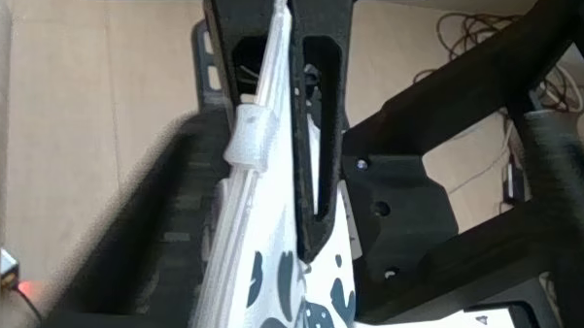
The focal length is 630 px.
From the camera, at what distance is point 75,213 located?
1.17 m

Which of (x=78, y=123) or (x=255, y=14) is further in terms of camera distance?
(x=78, y=123)

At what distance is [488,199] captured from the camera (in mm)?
1529

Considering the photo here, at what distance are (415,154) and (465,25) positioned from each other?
5.552ft

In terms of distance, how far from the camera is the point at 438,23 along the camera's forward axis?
1.89 metres

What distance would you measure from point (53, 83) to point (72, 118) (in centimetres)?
9.4

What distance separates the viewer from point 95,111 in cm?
132.4

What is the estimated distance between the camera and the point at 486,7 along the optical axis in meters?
1.89

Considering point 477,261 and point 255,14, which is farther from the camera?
point 477,261

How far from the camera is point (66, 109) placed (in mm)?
1302

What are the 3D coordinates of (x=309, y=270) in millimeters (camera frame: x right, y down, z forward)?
(5, 27, 159)

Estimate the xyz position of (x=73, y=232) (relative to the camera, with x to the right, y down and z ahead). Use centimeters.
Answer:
(-38.5, 12.1, 114.9)

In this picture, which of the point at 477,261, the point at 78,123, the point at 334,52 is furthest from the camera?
the point at 78,123

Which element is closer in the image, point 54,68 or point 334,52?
point 334,52

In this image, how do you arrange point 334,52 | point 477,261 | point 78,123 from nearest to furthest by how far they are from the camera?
point 334,52 < point 477,261 < point 78,123

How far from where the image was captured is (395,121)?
30.7 centimetres

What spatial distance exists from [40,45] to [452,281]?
130.9 centimetres

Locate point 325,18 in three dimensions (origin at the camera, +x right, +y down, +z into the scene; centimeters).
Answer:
(0.9, -3.6, 15.6)

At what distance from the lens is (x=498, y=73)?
0.28 metres

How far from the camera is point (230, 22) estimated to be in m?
0.16

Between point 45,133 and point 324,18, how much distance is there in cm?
119.6

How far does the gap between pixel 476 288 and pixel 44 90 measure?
3.984ft
